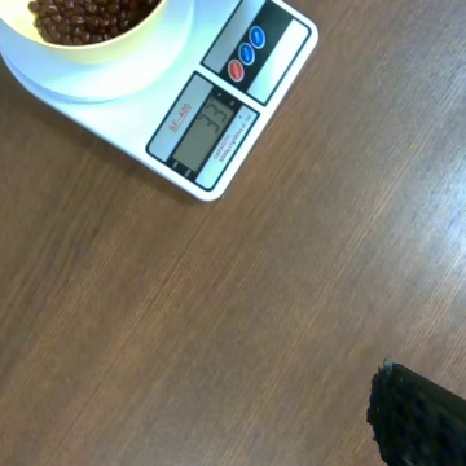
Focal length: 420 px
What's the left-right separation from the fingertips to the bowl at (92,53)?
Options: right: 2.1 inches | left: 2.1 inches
left: 2.1 inches
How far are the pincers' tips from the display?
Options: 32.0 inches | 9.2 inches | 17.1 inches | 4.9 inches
9.2 inches
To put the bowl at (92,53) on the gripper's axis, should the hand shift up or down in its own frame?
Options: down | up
up
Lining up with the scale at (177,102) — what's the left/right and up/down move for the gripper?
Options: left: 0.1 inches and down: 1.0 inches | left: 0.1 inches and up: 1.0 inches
left: 0.1 inches and up: 1.0 inches
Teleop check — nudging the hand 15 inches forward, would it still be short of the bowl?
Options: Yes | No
No
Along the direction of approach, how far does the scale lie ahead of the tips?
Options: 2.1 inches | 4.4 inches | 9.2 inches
9.2 inches
